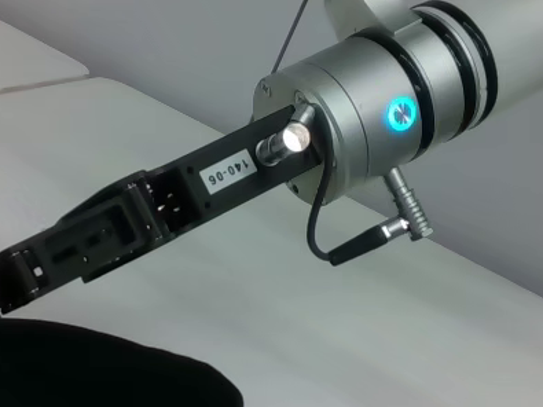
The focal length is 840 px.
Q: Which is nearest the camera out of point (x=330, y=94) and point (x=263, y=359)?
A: point (x=330, y=94)
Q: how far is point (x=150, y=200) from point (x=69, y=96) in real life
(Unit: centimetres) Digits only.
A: 46.0
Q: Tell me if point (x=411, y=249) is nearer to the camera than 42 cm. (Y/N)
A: N
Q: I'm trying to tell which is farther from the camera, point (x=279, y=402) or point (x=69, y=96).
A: point (x=69, y=96)
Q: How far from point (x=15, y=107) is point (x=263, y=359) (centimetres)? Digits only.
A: 31.7
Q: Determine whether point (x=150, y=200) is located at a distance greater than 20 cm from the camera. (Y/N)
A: Y
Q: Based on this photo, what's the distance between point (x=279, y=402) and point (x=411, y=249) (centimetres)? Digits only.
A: 35.7
